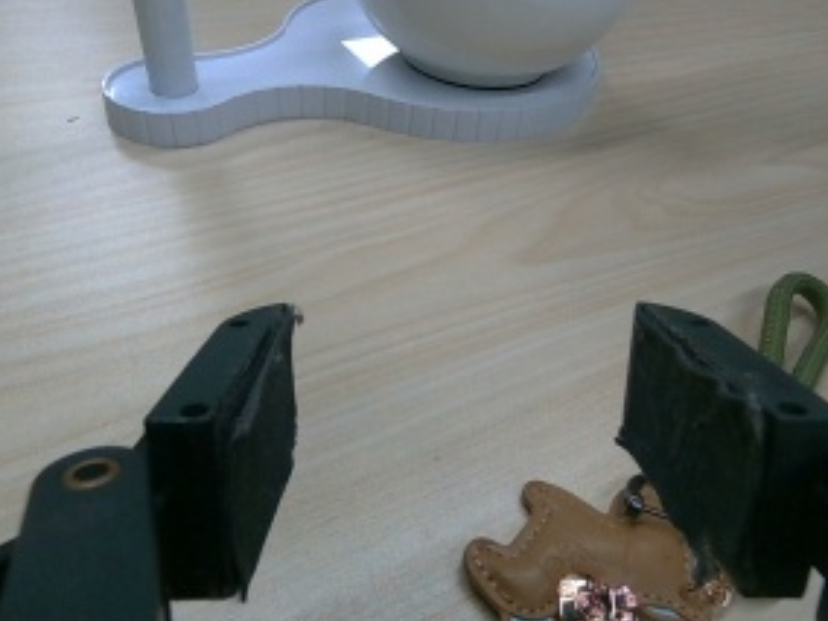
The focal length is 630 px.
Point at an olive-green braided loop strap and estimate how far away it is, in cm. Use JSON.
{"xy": [800, 284], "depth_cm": 21.1}
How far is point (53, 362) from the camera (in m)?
0.171
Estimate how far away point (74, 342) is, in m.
0.177
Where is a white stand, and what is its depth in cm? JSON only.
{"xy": [322, 71], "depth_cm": 28.8}
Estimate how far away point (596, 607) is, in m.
0.131
